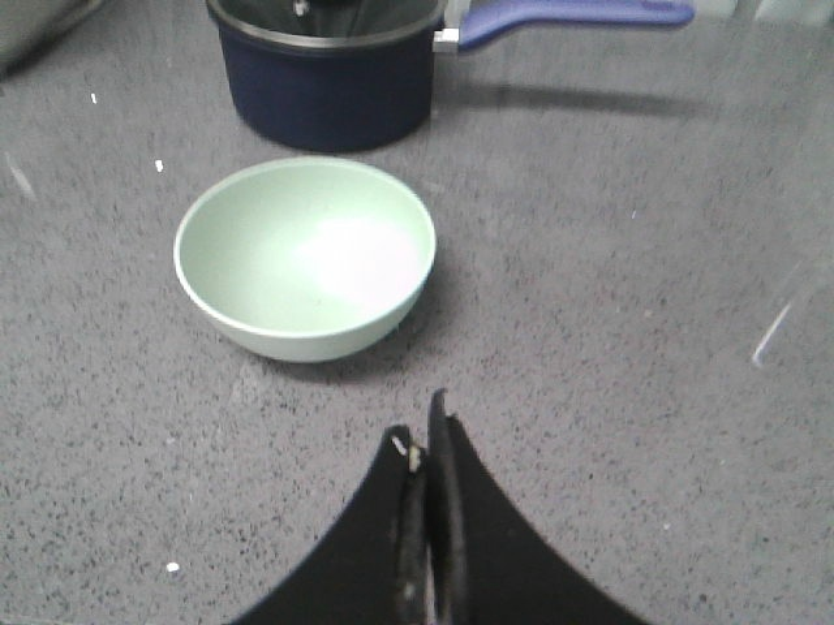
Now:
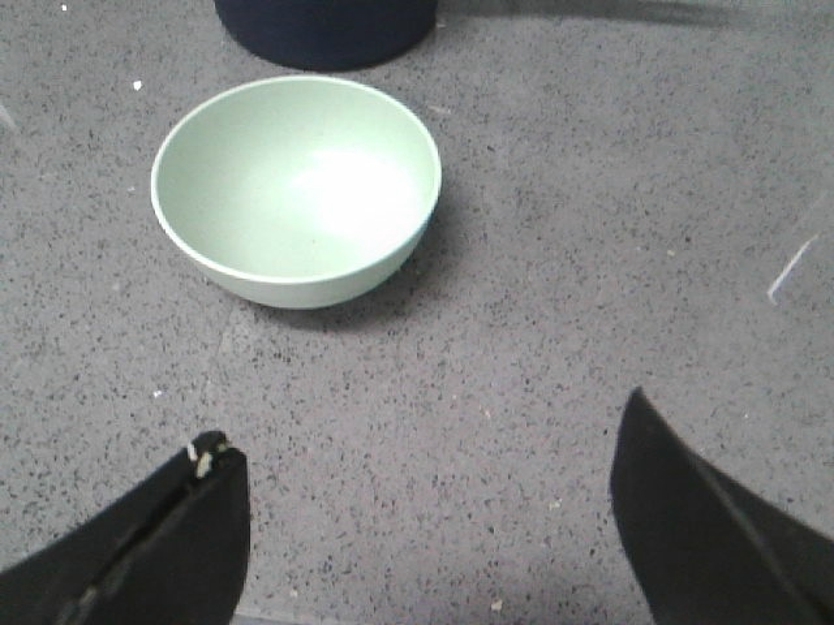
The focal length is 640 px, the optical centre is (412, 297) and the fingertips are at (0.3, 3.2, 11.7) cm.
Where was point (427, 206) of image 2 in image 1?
[423, 271]
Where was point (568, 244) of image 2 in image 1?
[553, 305]
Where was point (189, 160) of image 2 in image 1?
[208, 230]
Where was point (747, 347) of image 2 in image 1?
[721, 398]
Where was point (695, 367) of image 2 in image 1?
[673, 417]
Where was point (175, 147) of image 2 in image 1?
[196, 219]
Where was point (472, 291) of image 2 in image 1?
[465, 346]
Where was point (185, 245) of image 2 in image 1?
[203, 304]
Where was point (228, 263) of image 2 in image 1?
[242, 320]
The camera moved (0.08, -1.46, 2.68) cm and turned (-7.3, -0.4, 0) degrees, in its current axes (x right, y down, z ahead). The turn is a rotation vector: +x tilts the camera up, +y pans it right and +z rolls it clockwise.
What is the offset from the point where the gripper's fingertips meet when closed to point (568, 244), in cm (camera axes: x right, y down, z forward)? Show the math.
In image 1: (553, 305)
Lens distortion: small
With the camera's turn undone = (553, 305) rotated by (7.3, 0.4, 0) degrees = (559, 223)
Shift in y = 223 - 244 = -21 px
Pixels from centre = 223 - 297 = -74 px
Depth = (focal length × move down - pixels from centre × move ahead) / shift = (640 × (-1.46) - (-74) × 2.68) / (-21) = (-934.4 - (-198.32)) / (-21) = -736.08 / (-21) = 35.1 cm
Right of the camera = (x - centre x) × depth / focal length = (568 - 412) × 35.1 / 640 = 8.6 cm
Down from the camera = (y - centre y) × depth / focal length = (244 - 297) × 35.1 / 640 = -2.9 cm
From the fingertips = (right, down, depth) - fingertips = (8.6, -2.9, 35.1) - (0.3, 3.2, 11.7) = (8.3, -6.1, 23.4) cm
Is that point where the fingertips would close? no
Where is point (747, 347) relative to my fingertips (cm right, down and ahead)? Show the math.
In image 1: (721, 398)
Lens distortion: small
With the camera's turn undone = (721, 398) rotated by (7.3, 0.4, 0) degrees = (723, 316)
Shift in y = 316 - 347 = -31 px
Pixels from centre = 316 - 297 = 19 px
Depth = (focal length × move down - pixels from centre × move ahead) / shift = (640 × (-1.46) - 19 × 2.68) / (-31) = (-934.4 - 50.92) / (-31) = -985.32 / (-31) = 31.8 cm
Right of the camera ≈ 16.4 cm
Down from the camera ≈ 2.4 cm
From the fingertips = (right, down, depth) - fingertips = (16.4, 2.4, 31.8) - (0.3, 3.2, 11.7) = (16.1, -0.8, 20.1) cm
Is that point where the fingertips would close? no
